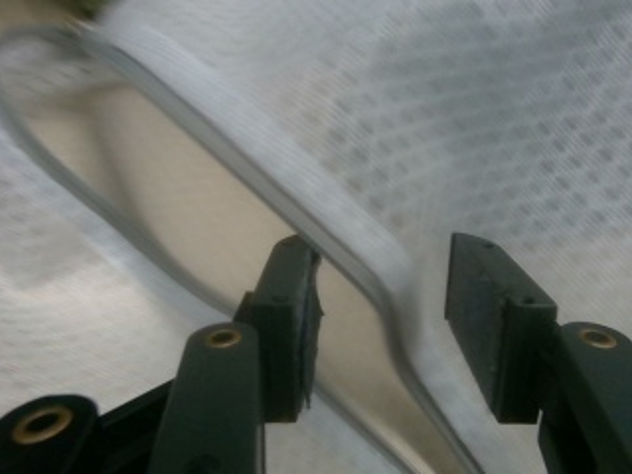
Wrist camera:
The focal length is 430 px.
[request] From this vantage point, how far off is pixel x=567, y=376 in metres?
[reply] 0.062 m
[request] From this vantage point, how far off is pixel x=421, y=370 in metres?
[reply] 0.128 m
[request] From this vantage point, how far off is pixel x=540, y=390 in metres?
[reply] 0.071 m
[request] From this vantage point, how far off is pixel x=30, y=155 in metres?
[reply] 0.167 m
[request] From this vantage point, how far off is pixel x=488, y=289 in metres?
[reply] 0.078 m
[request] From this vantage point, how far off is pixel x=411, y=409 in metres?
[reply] 0.148 m
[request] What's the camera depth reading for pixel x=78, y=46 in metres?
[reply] 0.192 m
